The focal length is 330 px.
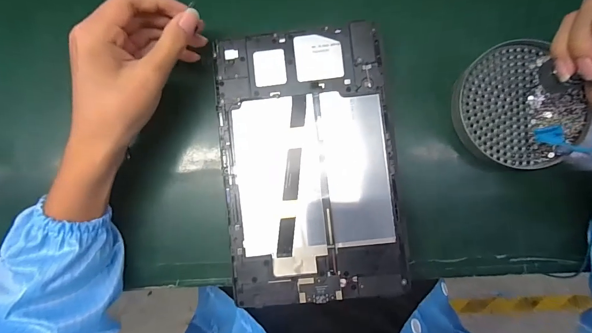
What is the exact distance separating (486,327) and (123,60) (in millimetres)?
1243

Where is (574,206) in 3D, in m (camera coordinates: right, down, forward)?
(0.265, 0.039, 0.316)

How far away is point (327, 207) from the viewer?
0.289 metres

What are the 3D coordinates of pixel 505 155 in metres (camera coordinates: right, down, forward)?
(0.189, -0.010, 0.301)

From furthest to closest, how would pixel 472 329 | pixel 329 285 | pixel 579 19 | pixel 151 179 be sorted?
pixel 472 329
pixel 151 179
pixel 329 285
pixel 579 19

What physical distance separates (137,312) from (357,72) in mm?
1169

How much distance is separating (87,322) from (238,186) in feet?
0.543

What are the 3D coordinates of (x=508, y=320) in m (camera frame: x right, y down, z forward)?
(0.658, 0.476, 1.026)

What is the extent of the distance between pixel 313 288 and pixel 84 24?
0.869ft

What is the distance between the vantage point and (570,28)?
215 millimetres

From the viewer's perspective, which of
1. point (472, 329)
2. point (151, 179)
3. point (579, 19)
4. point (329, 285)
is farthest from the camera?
point (472, 329)

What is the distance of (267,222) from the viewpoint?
0.294 meters

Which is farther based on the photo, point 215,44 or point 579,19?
point 215,44

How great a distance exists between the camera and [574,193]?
0.315 meters

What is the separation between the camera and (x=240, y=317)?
431 mm

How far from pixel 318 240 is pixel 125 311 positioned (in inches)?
42.50

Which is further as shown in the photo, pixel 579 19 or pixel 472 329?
pixel 472 329

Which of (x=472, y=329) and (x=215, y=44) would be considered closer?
(x=215, y=44)

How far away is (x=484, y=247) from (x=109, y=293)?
342 mm

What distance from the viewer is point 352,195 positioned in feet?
0.959

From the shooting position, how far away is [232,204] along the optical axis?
0.295 m

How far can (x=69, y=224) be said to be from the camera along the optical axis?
26.1 cm

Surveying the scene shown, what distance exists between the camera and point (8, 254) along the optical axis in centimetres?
25.0
